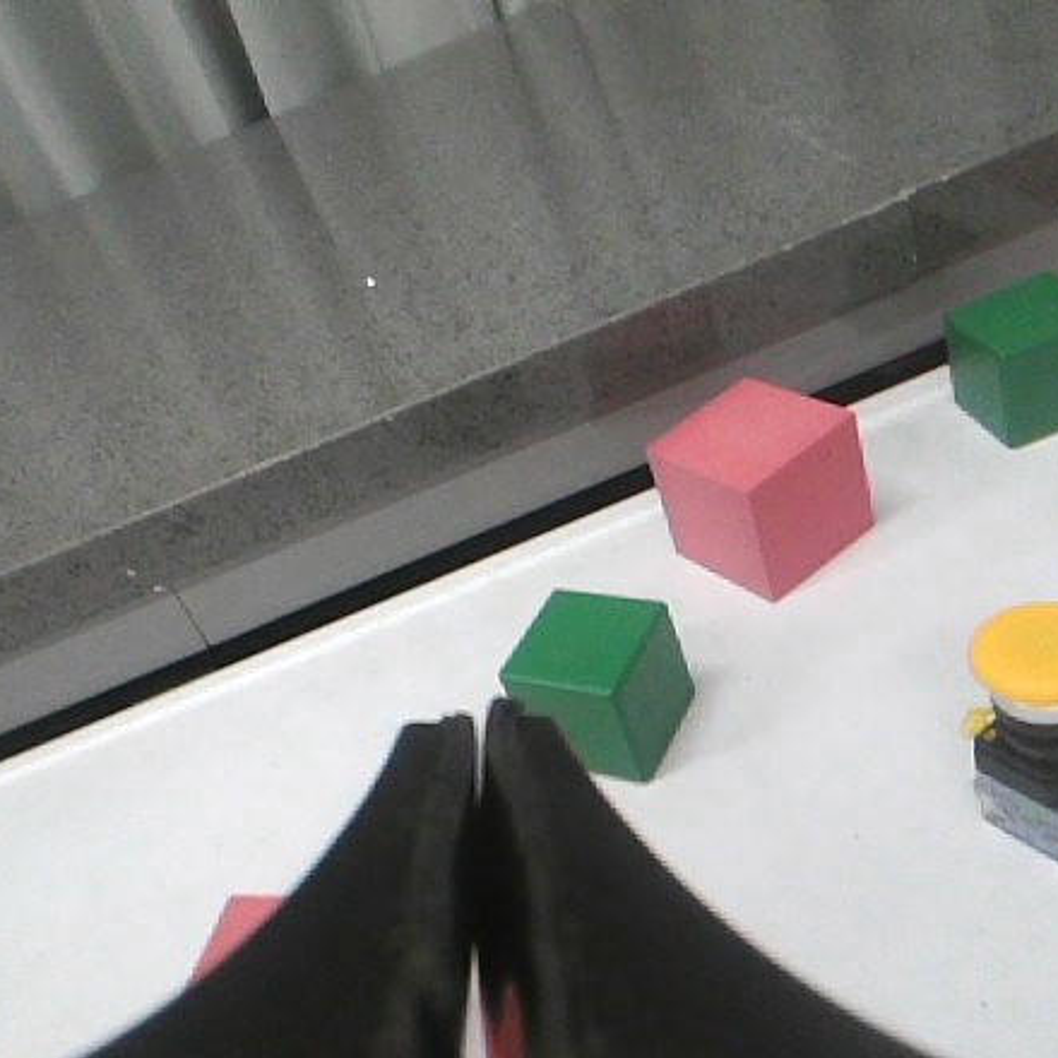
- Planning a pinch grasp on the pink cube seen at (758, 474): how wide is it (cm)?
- It's about 9.3 centimeters across.
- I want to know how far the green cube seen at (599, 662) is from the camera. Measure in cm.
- 42.1 centimeters or so.
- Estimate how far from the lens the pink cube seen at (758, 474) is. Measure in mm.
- 458 millimeters, roughly.
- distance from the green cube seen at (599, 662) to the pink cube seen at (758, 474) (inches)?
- ~4.0 inches
